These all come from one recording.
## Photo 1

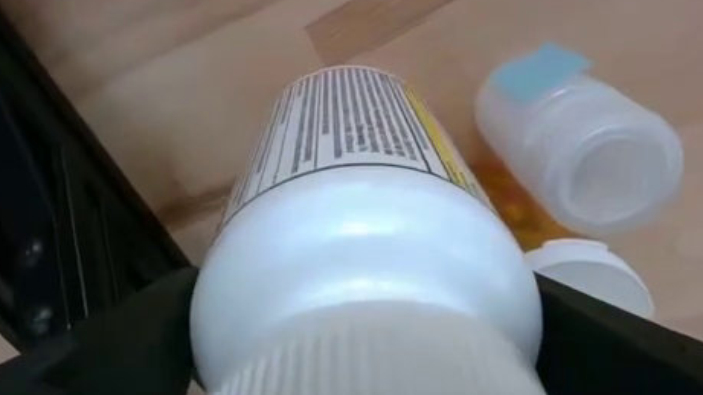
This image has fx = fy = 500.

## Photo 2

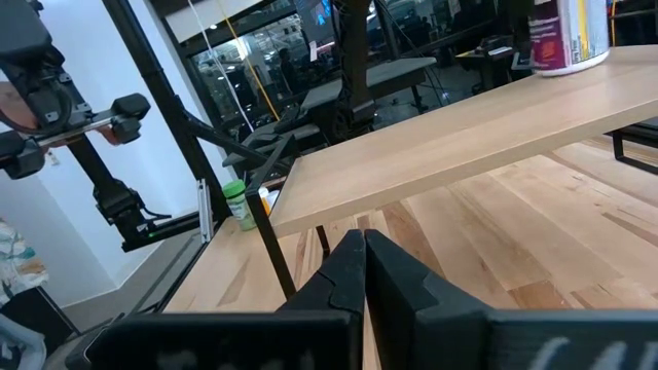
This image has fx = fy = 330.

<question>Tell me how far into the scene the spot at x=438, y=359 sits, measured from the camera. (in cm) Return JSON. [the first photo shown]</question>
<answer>{"answer_cm": 6.2}</answer>
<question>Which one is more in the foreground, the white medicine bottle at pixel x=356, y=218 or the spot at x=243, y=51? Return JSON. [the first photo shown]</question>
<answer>{"answer": "white medicine bottle at pixel x=356, y=218"}</answer>
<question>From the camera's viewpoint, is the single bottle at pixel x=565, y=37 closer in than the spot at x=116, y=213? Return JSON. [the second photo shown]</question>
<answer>{"answer": true}</answer>
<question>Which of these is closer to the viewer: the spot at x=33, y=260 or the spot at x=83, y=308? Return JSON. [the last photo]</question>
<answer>{"answer": "spot at x=33, y=260"}</answer>
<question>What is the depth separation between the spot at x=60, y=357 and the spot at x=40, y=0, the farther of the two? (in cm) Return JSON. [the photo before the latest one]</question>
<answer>{"answer_cm": 8.8}</answer>
